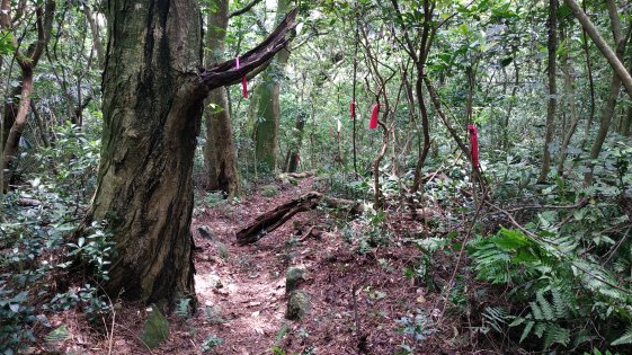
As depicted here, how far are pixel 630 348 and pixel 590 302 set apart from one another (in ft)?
1.10

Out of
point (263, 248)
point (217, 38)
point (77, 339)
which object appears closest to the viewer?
point (77, 339)

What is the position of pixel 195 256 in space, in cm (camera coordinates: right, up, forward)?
(-159, -104, 538)

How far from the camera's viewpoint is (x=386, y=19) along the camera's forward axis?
16.0ft

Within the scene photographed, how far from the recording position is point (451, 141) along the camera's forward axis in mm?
6000

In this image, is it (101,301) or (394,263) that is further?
(394,263)

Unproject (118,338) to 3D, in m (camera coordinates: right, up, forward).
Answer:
(-1.48, -1.21, 3.07)

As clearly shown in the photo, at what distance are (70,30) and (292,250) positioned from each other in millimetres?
6937

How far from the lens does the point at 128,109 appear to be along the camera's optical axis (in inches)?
131

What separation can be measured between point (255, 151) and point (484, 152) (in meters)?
6.99

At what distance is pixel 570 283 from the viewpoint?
8.69 feet

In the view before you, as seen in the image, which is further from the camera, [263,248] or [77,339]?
[263,248]

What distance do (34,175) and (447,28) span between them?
585cm

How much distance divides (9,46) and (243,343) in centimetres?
359

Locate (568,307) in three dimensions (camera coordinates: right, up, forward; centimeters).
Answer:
(164, -84, 265)

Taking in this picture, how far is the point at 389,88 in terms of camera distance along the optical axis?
1228 centimetres

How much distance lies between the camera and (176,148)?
3.48 m

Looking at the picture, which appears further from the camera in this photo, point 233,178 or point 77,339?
point 233,178

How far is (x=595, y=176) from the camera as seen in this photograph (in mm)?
4043

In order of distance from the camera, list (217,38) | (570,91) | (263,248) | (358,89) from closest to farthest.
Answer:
(570,91)
(263,248)
(217,38)
(358,89)

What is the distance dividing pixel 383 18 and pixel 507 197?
249cm

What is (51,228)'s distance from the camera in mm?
3226

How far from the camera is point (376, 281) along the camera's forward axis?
4.17 meters
